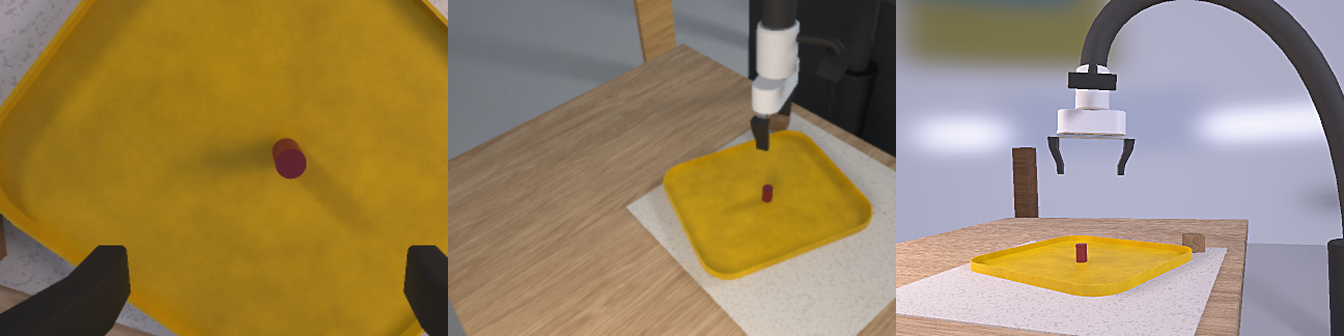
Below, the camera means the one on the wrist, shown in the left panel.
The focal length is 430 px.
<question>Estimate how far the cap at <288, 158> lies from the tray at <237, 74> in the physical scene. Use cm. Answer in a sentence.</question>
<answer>The distance from the tray at <237, 74> to the cap at <288, 158> is 6.1 cm.</answer>
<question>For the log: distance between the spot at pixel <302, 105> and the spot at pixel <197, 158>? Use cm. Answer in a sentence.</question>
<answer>Going straight from the spot at pixel <302, 105> to the spot at pixel <197, 158> covers 7.4 cm.</answer>
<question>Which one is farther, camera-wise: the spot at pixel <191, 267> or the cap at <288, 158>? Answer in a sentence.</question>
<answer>Of the pair the spot at pixel <191, 267> and the cap at <288, 158>, the one farther out is the spot at pixel <191, 267>.</answer>
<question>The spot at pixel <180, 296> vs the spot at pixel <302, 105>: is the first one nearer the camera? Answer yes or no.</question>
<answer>no</answer>
